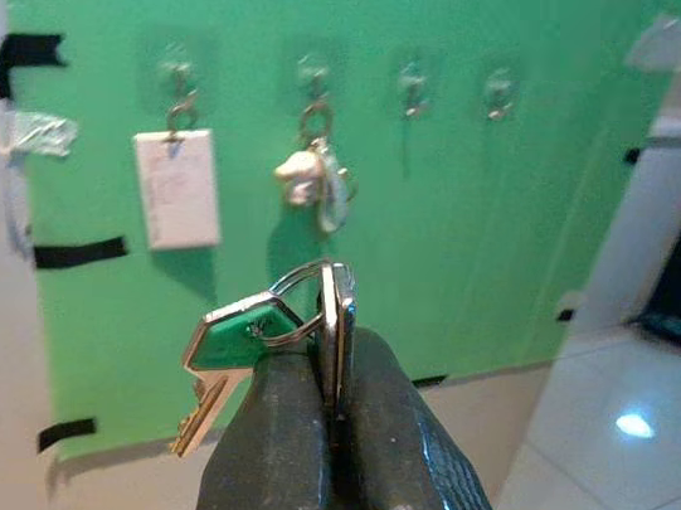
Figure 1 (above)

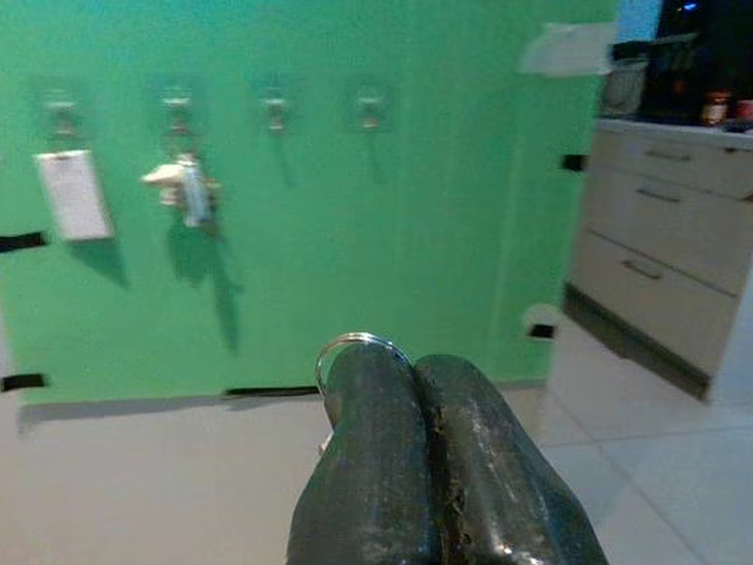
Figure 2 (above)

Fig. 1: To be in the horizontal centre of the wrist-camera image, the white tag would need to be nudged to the right.
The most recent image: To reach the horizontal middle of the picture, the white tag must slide right.
